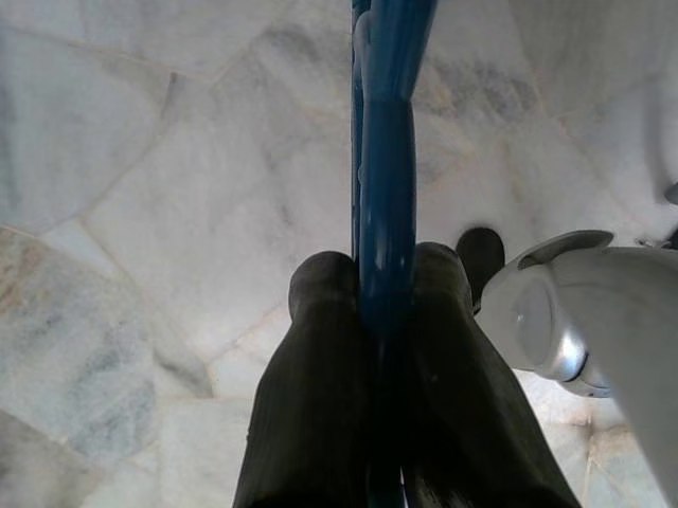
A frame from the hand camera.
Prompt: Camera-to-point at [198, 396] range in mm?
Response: approximately 708 mm

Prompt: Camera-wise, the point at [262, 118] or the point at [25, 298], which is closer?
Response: the point at [262, 118]

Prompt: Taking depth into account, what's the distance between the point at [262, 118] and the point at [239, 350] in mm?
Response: approximately 359 mm

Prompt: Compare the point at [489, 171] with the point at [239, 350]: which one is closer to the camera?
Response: the point at [489, 171]

